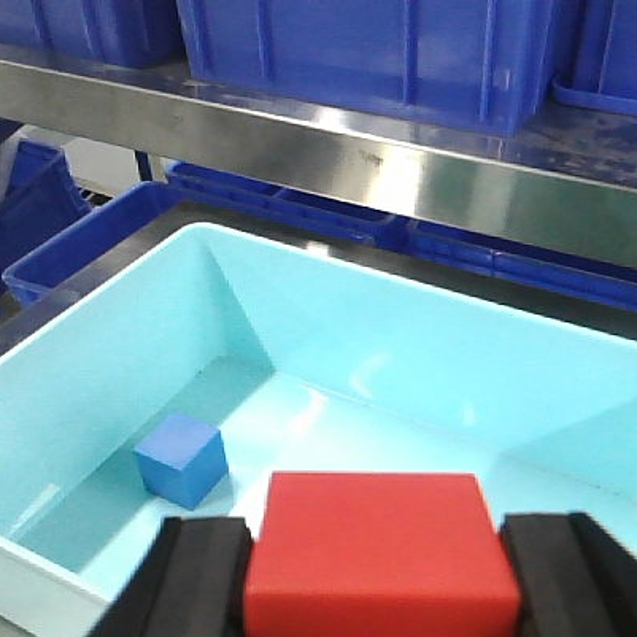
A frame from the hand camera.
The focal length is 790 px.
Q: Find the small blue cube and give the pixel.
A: column 183, row 461
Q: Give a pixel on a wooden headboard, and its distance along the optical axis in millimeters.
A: Not found.
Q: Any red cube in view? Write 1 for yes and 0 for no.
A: 1
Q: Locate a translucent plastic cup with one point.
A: No translucent plastic cup visible.
